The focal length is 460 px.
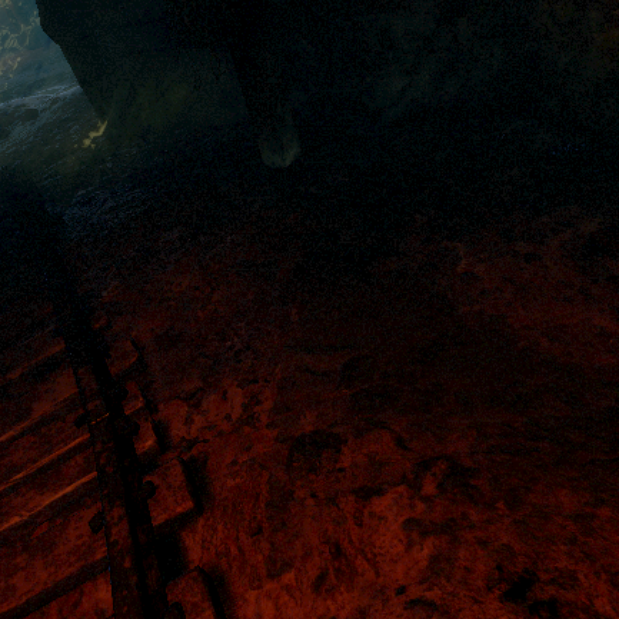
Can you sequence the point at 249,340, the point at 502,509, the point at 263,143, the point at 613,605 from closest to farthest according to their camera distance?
1. the point at 613,605
2. the point at 502,509
3. the point at 249,340
4. the point at 263,143

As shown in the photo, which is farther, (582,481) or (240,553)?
(240,553)

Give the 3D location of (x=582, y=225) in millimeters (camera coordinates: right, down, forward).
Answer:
(1262, -404, 2290)

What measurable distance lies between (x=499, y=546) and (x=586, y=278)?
4.19ft

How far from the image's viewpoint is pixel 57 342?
91.5 inches

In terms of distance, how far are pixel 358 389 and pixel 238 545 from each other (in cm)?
73

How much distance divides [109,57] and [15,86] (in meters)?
7.03

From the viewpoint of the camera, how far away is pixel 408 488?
1.50 m

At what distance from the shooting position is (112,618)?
1330mm

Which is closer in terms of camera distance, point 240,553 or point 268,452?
point 240,553

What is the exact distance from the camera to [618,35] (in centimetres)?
234

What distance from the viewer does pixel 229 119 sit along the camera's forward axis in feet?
14.5

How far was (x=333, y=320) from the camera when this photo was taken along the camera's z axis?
2251mm

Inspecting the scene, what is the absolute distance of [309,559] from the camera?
1.44 meters

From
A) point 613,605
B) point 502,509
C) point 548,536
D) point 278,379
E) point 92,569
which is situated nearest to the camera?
point 613,605

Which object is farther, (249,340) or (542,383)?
(249,340)

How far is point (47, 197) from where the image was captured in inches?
162

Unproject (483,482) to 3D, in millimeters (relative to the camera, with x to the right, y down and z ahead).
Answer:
(498, 503, 1438)

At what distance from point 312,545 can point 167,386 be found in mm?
1004

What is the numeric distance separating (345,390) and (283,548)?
635mm

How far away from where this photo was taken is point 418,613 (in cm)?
121

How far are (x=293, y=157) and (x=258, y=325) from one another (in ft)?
5.67

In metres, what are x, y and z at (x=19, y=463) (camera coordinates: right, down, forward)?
(-1.20, 0.63, 1.80)
